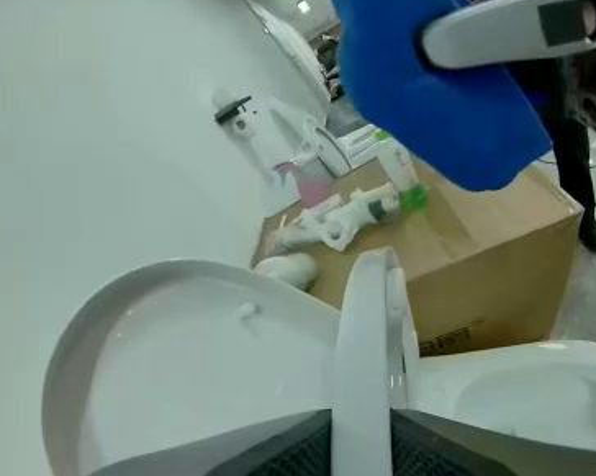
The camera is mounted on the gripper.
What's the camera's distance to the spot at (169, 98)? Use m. 0.964 m
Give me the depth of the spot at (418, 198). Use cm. 53.3 cm
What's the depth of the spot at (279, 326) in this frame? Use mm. 379 mm
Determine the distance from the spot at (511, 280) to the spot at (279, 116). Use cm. 188.2 cm
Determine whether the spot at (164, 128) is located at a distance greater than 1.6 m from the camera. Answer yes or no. no
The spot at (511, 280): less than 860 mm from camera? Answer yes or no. yes
